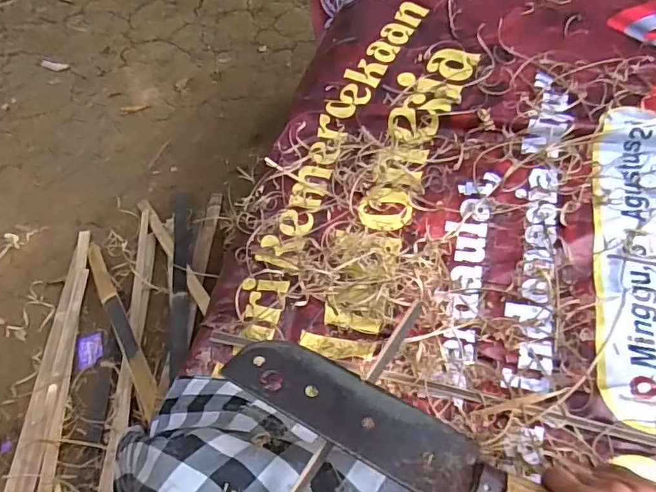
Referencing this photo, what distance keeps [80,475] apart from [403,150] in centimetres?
90.8

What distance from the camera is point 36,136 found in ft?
5.05

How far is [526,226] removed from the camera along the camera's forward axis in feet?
2.45

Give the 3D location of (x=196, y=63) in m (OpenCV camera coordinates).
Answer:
(-0.442, -0.614, 1.685)

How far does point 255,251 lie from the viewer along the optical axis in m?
0.77

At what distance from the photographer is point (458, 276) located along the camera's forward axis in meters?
0.71

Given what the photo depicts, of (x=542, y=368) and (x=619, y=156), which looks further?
(x=619, y=156)

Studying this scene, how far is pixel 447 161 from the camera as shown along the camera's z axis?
2.674ft

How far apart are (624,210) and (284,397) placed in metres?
0.59

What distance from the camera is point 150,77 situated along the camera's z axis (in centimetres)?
165.0

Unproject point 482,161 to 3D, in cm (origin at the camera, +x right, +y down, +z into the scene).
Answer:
(24.0, -13.1, 80.0)

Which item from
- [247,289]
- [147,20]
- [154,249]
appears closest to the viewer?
[247,289]

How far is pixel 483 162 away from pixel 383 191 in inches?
6.34

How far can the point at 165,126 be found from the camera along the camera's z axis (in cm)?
154.0

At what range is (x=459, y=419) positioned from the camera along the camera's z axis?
0.60m

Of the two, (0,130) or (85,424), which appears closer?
(85,424)

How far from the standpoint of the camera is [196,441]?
44.9 cm

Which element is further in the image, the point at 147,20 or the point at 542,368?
the point at 147,20

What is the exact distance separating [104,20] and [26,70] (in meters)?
0.35

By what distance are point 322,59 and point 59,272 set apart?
0.87 m

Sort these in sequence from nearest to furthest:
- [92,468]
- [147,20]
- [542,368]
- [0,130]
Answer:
1. [542,368]
2. [92,468]
3. [0,130]
4. [147,20]

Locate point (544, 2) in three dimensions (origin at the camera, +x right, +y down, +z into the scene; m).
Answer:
(0.424, -0.479, 1.014)

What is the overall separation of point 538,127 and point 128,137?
1193 mm
